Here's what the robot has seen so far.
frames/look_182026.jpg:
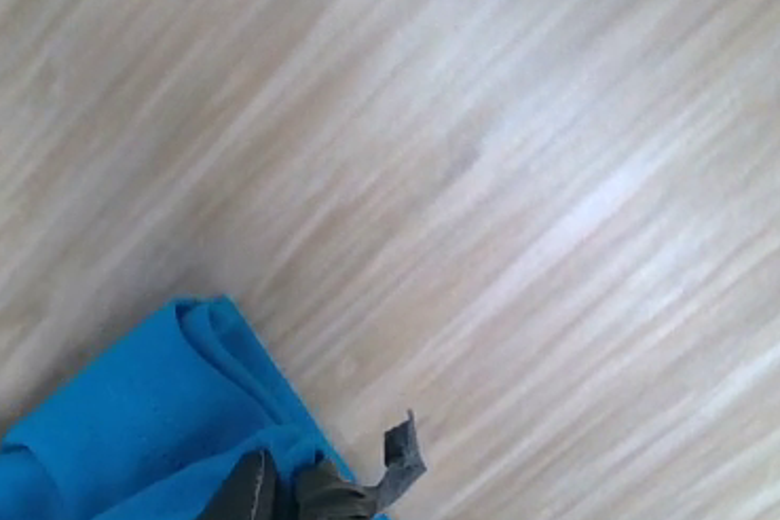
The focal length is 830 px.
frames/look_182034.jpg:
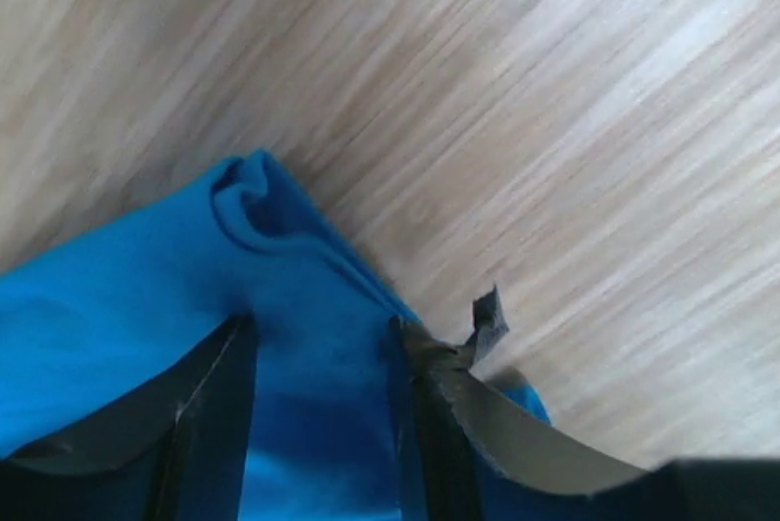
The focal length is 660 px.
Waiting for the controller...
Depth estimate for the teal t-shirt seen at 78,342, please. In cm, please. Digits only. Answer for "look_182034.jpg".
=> 15.3
